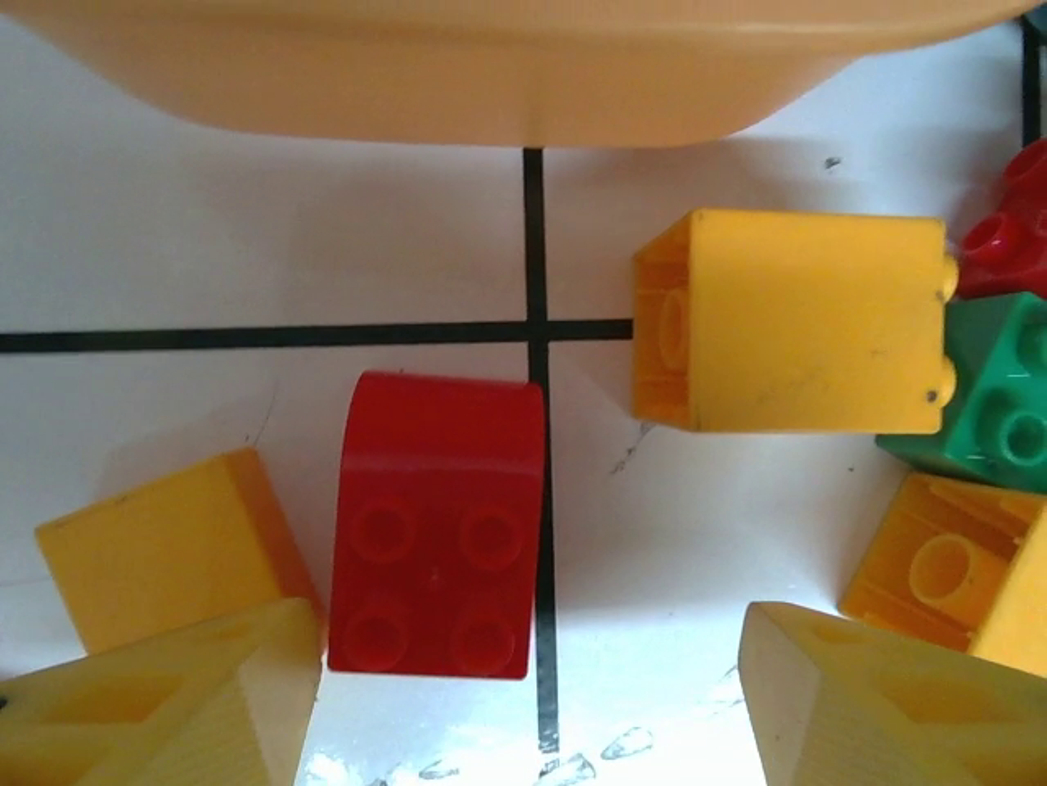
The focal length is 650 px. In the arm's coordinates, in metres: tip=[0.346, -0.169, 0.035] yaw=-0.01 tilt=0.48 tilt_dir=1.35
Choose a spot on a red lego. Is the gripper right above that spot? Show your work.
Red lego: at (437, 524)
Spot straight below the gripper: (524, 616)
Offset right in the picture: about -0.013 m
Offset up in the picture: about 0.015 m
Picture right, in the arm's axes = (cos(yaw), sin(yaw)) = (cos(-0.01), sin(-0.01)) = (1.000, -0.010)
Picture up, in the arm's axes = (-sin(yaw), cos(yaw)) = (0.010, 1.000)
Move = offset right * picture right + offset up * picture up = -0.013 * (1.000, -0.010) + 0.015 * (0.010, 1.000) = (-0.013, 0.015) m
Target = tip + move = (0.346, -0.169) + (-0.013, 0.015) = (0.333, -0.154) m
Length of the move = sqrt((-0.013)^2 + 0.015^2) = 0.01985 m
Lined up (within 0.02 m)? 0.01985 < 0.02, so yes
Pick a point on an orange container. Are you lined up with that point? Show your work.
Orange container: at (524, 67)
Spot straight below the gripper: (524, 616)
Offset right in the picture: about -0.003 m
Offset up in the picture: about 0.072 m
Picture right, in the arm's axes = (cos(yaw), sin(yaw)) = (cos(-0.01), sin(-0.01)) = (1.000, -0.010)
Picture up, in the arm's axes = (-sin(yaw), cos(yaw)) = (0.010, 1.000)
Move = offset right * picture right + offset up * picture up = -0.003 * (1.000, -0.010) + 0.072 * (0.010, 1.000) = (-0.002, 0.072) m
Target = tip + move = (0.346, -0.169) + (-0.002, 0.072) = (0.344, -0.097) m
Length of the move = sqrt((-0.002)^2 + 0.072^2) = 0.072 m
Lined up (within 0.02 m)? 0.072 >= 0.02, so no
